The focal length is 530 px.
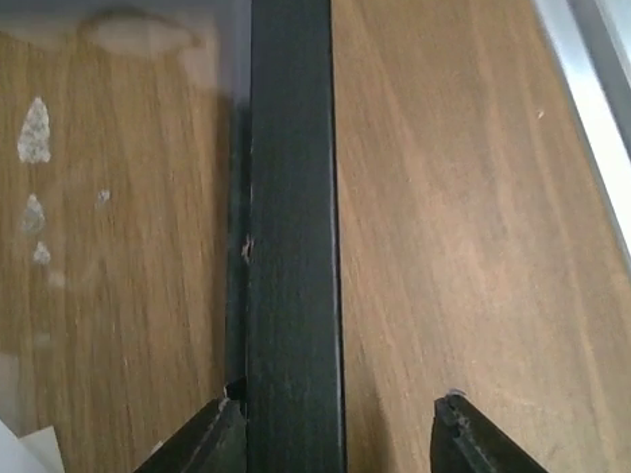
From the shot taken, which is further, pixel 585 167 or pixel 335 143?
pixel 585 167

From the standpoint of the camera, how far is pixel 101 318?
0.125 metres

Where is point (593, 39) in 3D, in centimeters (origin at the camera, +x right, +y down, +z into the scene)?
(7.8, -5.5, 14.5)

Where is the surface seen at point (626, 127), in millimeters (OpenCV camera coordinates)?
(83, -29, 137)

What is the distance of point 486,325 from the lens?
0.405ft

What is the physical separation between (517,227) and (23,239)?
4.78 inches

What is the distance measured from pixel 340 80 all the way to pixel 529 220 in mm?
61

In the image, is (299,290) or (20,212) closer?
(299,290)

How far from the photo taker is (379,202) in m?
0.132

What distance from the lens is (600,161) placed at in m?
0.135

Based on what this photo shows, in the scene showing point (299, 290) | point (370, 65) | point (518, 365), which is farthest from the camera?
point (370, 65)

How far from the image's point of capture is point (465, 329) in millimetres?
123

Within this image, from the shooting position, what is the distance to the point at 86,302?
12.6 cm

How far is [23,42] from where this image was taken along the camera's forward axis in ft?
0.479

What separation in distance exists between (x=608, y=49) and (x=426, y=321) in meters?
0.093

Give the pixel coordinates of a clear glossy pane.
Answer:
(81,182)

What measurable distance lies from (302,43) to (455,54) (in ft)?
0.164

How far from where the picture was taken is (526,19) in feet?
0.481
